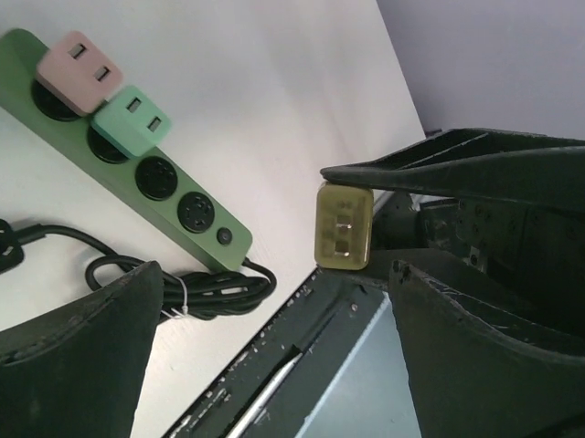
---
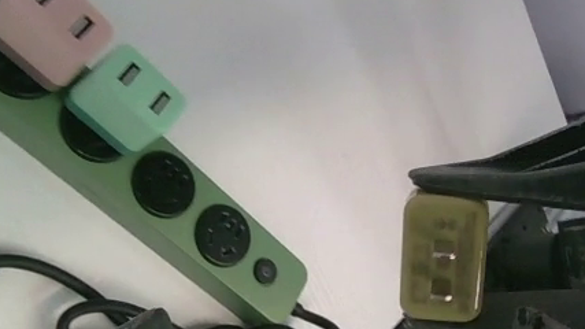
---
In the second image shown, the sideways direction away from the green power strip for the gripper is right.
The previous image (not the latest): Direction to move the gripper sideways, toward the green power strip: left.
